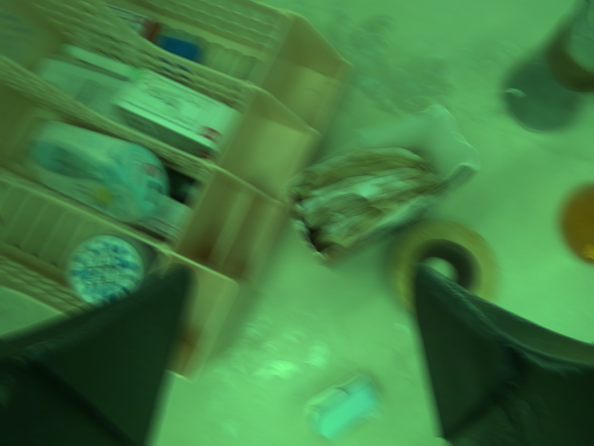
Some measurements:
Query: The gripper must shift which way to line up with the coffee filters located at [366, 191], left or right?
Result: I'd say right.
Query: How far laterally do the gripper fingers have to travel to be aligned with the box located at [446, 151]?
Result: 4.4 inches right, more or less.
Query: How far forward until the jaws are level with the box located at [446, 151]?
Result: About 6.7 inches, forward only.
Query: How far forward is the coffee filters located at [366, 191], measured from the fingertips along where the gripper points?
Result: It's 4.4 inches.
